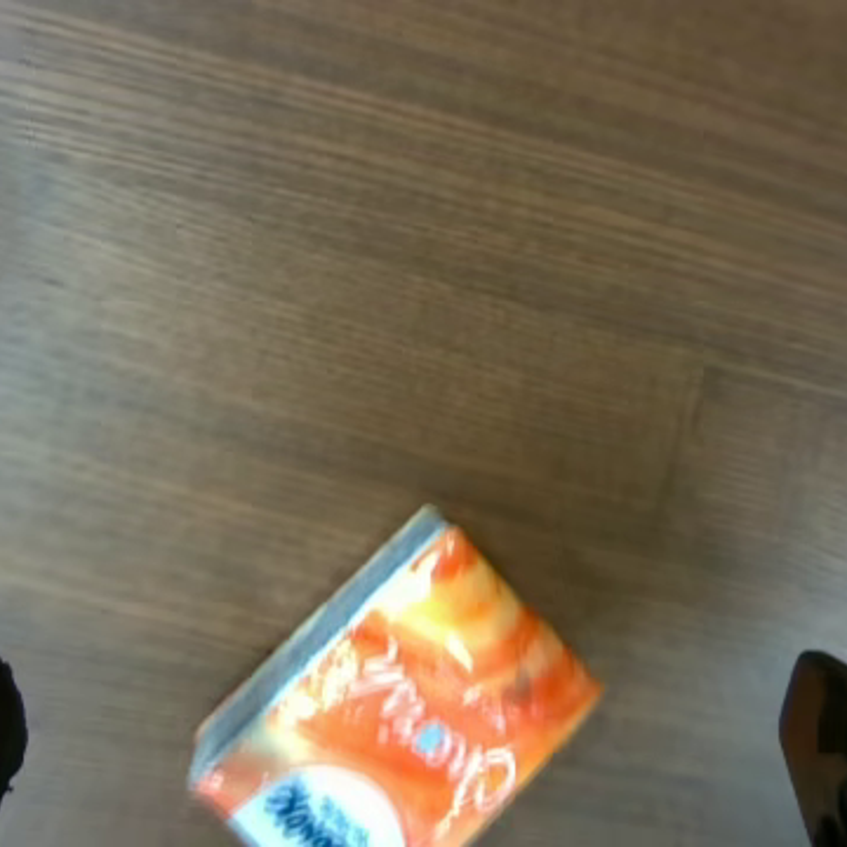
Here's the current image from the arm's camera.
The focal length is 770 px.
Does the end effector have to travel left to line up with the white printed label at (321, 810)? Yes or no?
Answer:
Yes.
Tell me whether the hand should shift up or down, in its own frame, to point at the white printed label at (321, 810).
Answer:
down
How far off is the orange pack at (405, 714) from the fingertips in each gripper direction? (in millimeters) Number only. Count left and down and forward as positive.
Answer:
-1, +45, +39
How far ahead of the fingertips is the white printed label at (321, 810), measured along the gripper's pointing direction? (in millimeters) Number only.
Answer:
29
